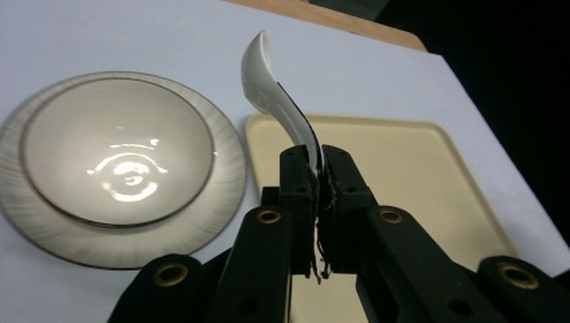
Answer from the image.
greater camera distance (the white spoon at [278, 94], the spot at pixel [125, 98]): spot at pixel [125, 98]
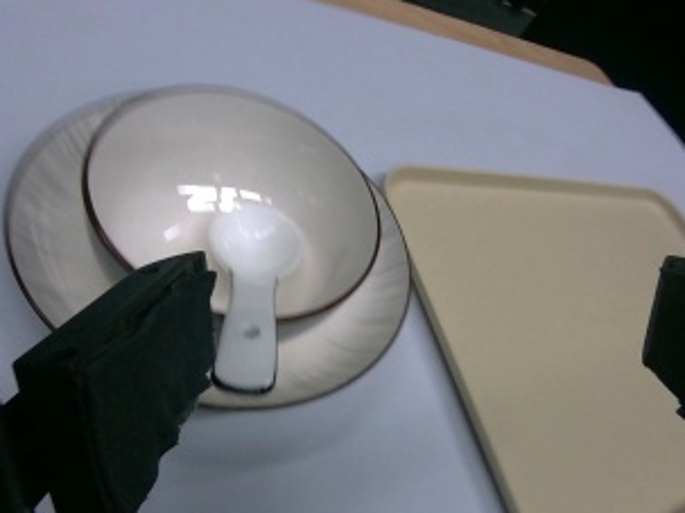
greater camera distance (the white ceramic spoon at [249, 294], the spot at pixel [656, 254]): spot at pixel [656, 254]
